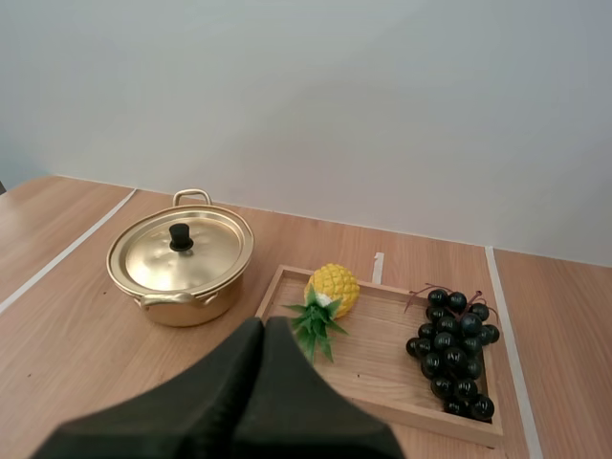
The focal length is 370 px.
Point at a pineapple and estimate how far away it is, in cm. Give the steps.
Position in the image: (330, 290)
Opposite edges: (313, 274), (355, 302)
Apparent size = sqrt((355 - 313)^2 + (302 - 274)^2) = 50 px
Physical size ≈ 5.8 cm
Depth = focal length * physical size / apparent size = 370 * 5.8 / 50 = 42.9 cm
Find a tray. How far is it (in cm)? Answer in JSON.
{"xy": [373, 378], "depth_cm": 38.7}
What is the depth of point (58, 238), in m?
0.564
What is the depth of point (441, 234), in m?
0.586
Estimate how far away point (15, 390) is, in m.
0.373
